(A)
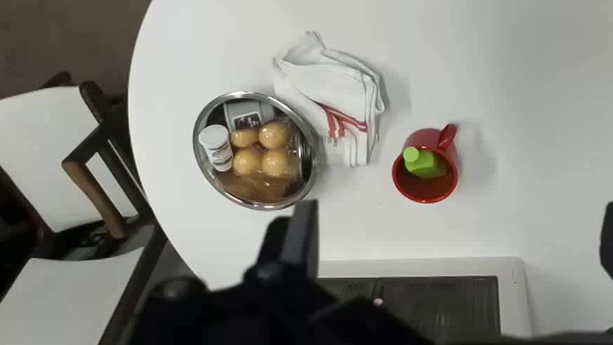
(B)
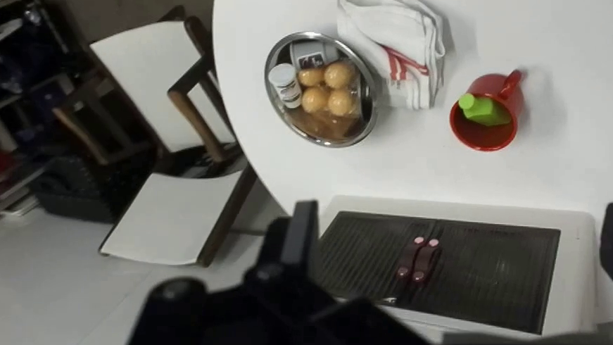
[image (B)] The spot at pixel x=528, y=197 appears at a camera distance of 83.1 cm.
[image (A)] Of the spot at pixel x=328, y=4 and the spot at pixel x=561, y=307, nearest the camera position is the spot at pixel x=328, y=4.
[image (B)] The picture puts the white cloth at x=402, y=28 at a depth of 70.1 cm.
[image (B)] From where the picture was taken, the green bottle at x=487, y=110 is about 68.8 cm away.
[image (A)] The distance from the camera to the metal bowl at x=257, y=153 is 79.4 cm.
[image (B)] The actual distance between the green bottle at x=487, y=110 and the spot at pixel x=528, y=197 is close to 22.7 cm.
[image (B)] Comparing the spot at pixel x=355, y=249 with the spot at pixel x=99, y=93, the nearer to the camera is the spot at pixel x=355, y=249.
